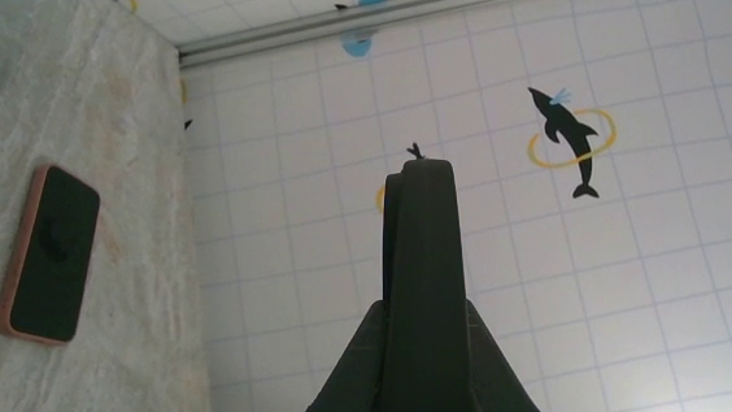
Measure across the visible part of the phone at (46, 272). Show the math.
Physical size ≈ 14.7 cm
Opposite edges: (31, 340), (70, 174)
Apparent size = √((70 - 31)² + (340 - 174)²) = 171 px
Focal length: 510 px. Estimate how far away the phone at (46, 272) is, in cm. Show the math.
Depth = focal length × physical size / apparent size = 510 × 14.7 / 171 = 43.8 cm
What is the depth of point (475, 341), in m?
0.074
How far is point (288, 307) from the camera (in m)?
0.747
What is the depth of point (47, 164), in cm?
44.9
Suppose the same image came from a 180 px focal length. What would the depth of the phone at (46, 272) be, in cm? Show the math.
Depth = focal length × physical size / apparent size = 180 × 14.7 / 171 = 15.5 cm
